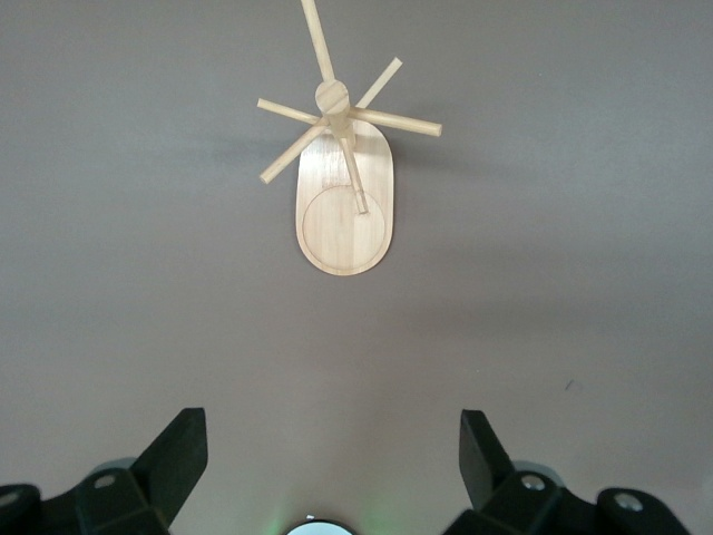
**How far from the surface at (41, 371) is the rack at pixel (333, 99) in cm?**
65.7 centimeters or so.

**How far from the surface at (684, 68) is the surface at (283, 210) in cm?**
58.5 centimeters or so.

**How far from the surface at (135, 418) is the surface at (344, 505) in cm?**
36.7 centimeters or so.

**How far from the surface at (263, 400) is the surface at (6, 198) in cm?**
47.8 centimeters or so.

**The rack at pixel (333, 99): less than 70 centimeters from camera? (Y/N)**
Y.

